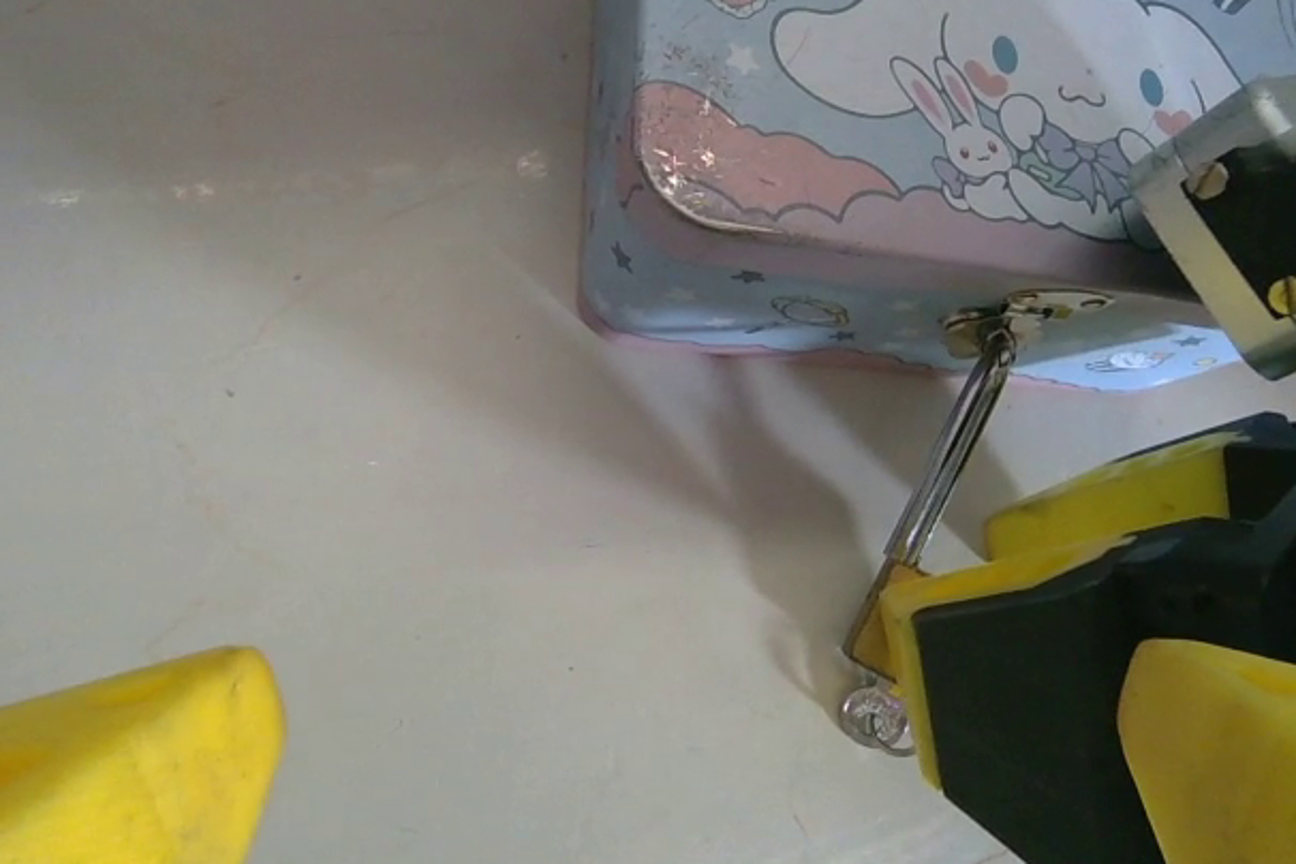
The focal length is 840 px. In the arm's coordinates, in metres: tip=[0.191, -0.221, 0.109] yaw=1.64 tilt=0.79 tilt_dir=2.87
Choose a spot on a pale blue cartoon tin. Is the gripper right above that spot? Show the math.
Pale blue cartoon tin: pixel (901, 99)
Where the gripper would land: (558, 658)
Error right in the picture ≈ 0.047 m
Error up in the picture ≈ 0.098 m
Picture right, in the arm's axes = (cos(yaw), sin(yaw)) = (cos(1.64), sin(1.64)) = (-0.069, 0.998)
Picture up, in the arm's axes = (-sin(yaw), cos(yaw)) = (-0.998, -0.069)
Move = error right · picture right + error up · picture up = 0.047 · (-0.069, 0.998) + 0.098 · (-0.998, -0.069) = (-0.101, 0.040) m
Target = tip + move = (0.191, -0.221) + (-0.101, 0.040) = (0.090, -0.181) m
Length of the move = √((-0.101)² + 0.040²) = 0.109 m
Lined up (within 0.02 m)? 0.109 ≥ 0.02, so no
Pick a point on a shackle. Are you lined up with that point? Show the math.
Shackle: pixel (954, 450)
Where the gripper would land: (558, 658)
Error right in the picture ≈ 0.080 m
Error up in the picture ≈ 0.044 m
Picture right, in the arm's axes = (cos(yaw), sin(yaw)) = (cos(1.64), sin(1.64)) = (-0.069, 0.998)
Picture up, in the arm's axes = (-sin(yaw), cos(yaw)) = (-0.998, -0.069)
Move = error right · picture right + error up · picture up = 0.080 · (-0.069, 0.998) + 0.044 · (-0.998, -0.069) = (-0.049, 0.077) m
Target = tip + move = (0.191, -0.221) + (-0.049, 0.077) = (0.142, -0.144) m
Length of the move = √((-0.049)² + 0.077²) = 0.091 m
Lined up (within 0.02 m)? 0.091 ≥ 0.02, so no
